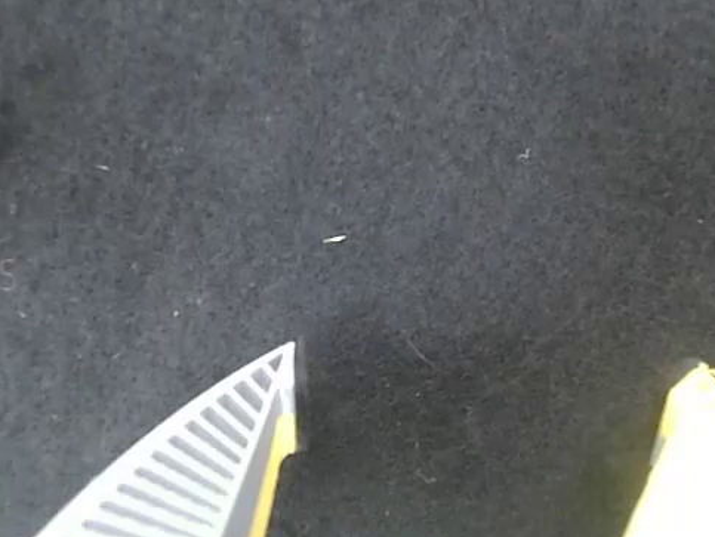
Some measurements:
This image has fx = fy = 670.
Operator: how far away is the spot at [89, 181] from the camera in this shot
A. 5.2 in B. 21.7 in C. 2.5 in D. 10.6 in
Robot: A. 5.2 in
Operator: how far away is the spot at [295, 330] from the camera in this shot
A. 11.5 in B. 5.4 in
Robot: B. 5.4 in
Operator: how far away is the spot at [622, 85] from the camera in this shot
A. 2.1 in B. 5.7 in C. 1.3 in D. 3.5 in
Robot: B. 5.7 in
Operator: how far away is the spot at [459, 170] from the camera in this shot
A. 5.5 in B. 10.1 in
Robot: A. 5.5 in
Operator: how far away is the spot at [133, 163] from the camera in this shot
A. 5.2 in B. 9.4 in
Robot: A. 5.2 in
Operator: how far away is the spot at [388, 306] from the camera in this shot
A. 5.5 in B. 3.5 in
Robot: A. 5.5 in
